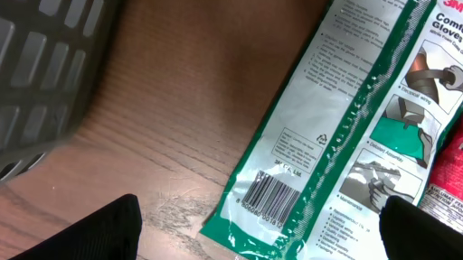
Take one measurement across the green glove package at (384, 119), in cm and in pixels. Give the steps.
Physical size ≈ 12.8 cm
Opposite edges: (292, 70), (438, 148)
Size in pixels = √((438 - 292)² + (148 - 70)²) = 166 px
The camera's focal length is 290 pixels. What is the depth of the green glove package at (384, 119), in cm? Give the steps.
Depth = focal length · physical size / size in pixels = 290 · 12.8 / 166 = 22.4 cm
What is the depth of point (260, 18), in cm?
24.1
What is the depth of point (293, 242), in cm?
22.3
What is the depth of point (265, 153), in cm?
22.8
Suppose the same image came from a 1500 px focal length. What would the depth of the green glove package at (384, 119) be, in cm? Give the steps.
Depth = focal length · physical size / size in pixels = 1500 · 12.8 / 166 = 115.7 cm
